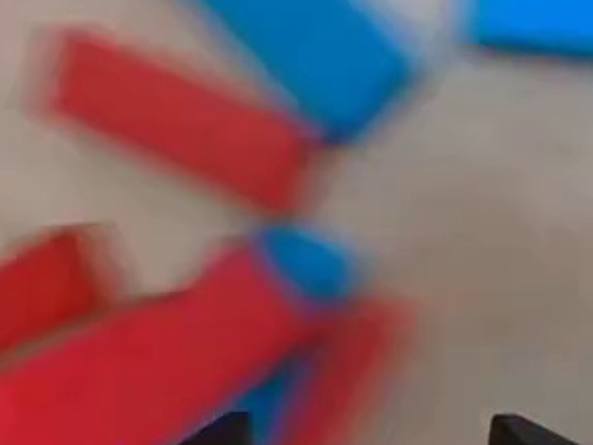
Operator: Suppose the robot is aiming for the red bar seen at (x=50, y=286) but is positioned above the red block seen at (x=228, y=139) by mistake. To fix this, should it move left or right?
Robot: Left
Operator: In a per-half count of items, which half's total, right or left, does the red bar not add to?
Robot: Right
